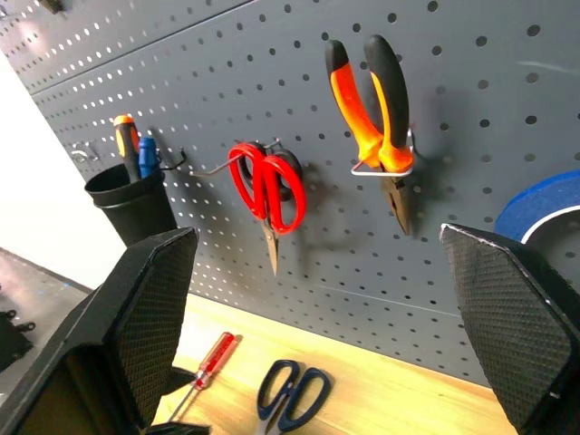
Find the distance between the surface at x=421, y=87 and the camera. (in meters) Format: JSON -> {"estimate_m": 0.246}
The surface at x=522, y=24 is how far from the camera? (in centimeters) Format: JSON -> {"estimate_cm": 20.1}
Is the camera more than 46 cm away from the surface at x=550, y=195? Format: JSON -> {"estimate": false}
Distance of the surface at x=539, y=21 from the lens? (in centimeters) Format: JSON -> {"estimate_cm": 19.7}
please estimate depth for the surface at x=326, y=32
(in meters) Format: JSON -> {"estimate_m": 0.260}
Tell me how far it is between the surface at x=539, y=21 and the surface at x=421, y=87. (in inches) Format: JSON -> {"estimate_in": 2.8}
